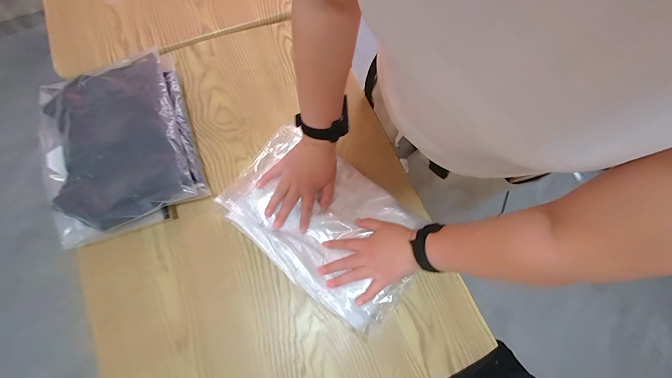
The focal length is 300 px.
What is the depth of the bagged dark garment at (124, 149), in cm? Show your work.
Edges: (91, 71), (140, 227)
True size ≈ 29.0 cm
Apparent size = √((140 - 91)² + (227 - 71)²) = 164 px
Distance from the camera = focal length × true size / apparent size = 300 × 29.0 / 164 = 53.0 cm
